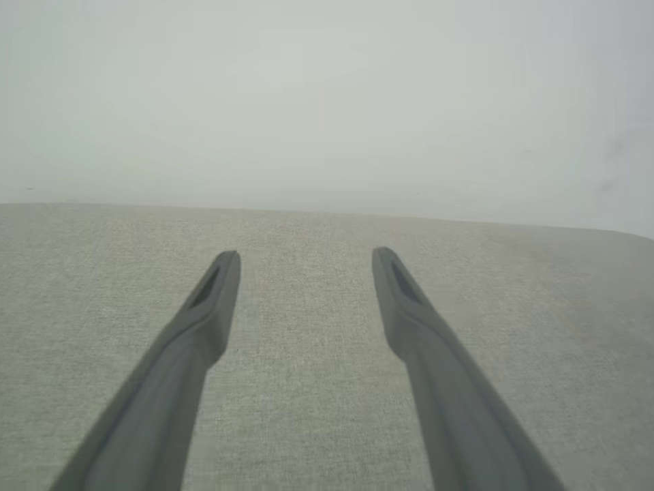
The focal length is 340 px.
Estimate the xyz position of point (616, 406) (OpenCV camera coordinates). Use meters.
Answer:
(0.210, 0.117, 0.239)

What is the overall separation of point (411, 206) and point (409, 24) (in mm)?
317

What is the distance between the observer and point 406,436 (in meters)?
0.20

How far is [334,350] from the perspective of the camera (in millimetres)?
248

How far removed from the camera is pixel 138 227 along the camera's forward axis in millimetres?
369

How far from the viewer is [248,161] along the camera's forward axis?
585mm

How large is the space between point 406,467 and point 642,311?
323 mm

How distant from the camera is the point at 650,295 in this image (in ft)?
1.22

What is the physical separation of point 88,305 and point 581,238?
612 mm

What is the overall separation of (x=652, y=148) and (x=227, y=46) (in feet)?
2.82

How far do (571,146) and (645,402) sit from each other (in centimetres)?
56.9

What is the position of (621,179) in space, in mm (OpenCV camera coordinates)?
(638, -142, 708)

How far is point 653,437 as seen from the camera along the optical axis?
223 millimetres

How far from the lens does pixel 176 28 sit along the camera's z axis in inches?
18.45

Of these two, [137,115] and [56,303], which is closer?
[56,303]

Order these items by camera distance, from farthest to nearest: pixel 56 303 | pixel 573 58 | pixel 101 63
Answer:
pixel 573 58, pixel 101 63, pixel 56 303

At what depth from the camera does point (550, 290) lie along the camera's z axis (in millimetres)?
346

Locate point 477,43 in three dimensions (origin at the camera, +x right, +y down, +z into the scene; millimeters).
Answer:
(245, -331, 531)

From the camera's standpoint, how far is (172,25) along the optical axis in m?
0.47

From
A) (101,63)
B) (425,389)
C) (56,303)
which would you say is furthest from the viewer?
(101,63)

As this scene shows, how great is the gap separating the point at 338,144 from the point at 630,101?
22.54 inches

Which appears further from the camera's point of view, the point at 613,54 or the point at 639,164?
the point at 639,164

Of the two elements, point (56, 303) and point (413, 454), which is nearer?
point (413, 454)
